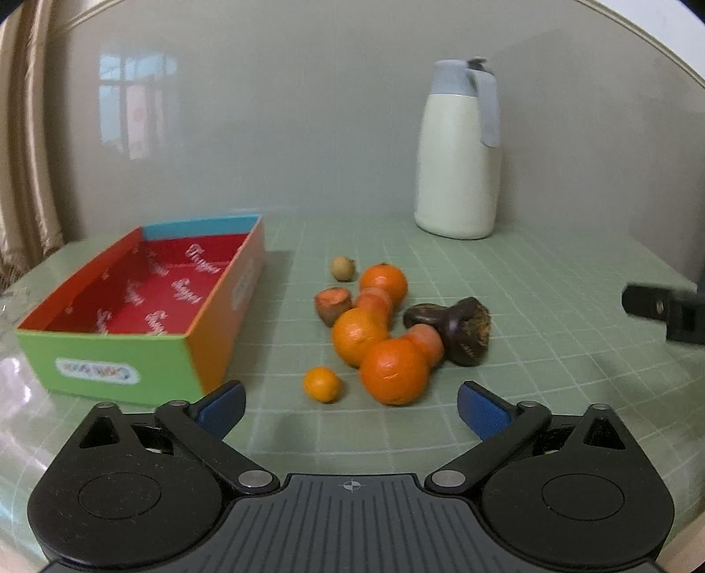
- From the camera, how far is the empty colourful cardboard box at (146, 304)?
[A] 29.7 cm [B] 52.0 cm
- A
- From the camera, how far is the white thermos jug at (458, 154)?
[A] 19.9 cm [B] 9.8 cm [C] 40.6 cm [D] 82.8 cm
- C
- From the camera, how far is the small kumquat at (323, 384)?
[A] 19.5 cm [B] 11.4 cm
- A
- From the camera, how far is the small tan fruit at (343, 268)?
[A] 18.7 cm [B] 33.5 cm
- B
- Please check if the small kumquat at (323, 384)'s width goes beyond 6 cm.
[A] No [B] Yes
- A
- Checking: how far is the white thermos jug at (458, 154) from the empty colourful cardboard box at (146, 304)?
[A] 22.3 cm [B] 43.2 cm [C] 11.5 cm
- B
